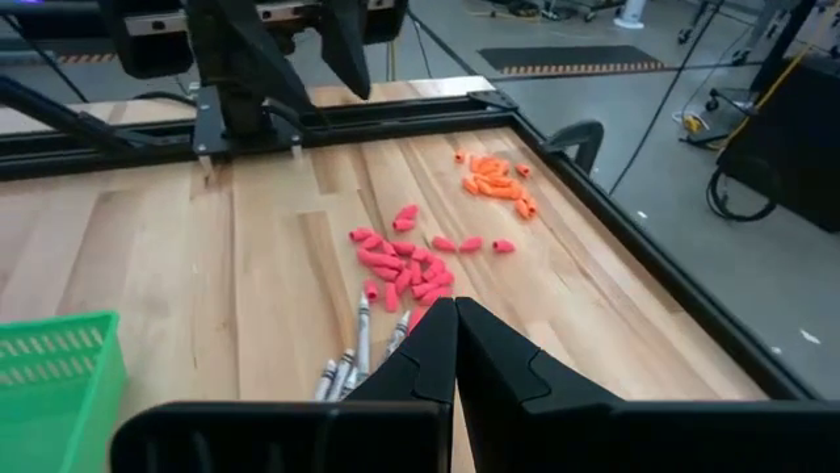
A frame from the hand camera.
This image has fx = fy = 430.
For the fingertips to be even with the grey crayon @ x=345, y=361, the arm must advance 17 cm.
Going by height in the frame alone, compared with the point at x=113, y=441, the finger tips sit higher.
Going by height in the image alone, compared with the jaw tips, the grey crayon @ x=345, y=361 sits lower.
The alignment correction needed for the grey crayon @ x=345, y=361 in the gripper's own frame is 6 cm left and 14 cm down.
